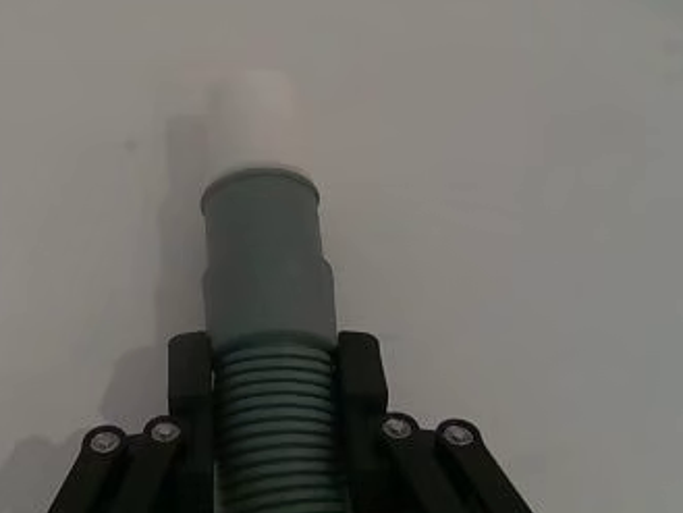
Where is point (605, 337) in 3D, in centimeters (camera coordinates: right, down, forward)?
(5.7, 1.8, 18.5)

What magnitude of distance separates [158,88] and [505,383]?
106 mm

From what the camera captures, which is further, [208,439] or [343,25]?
[343,25]

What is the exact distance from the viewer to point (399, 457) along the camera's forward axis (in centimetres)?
14.0

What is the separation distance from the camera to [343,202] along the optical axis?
0.189m

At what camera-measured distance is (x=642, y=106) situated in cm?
21.9

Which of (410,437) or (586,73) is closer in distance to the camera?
(410,437)

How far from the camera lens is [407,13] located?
22.1 centimetres

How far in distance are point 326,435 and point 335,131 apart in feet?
0.264

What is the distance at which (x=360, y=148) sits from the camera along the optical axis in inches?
7.77

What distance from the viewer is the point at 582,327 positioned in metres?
0.185

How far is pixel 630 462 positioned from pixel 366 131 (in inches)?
3.67

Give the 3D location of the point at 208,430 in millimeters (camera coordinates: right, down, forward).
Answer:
(-23, 31, 141)

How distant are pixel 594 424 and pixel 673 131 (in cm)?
8.4

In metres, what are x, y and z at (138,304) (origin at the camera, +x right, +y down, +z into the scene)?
(-0.044, 0.010, 0.173)

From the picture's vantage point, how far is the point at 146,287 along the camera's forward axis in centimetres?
17.5

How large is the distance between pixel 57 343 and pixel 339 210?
6.9 centimetres

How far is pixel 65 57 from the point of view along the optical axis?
197mm

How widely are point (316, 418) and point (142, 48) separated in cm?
10.8

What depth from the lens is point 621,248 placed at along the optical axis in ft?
0.646
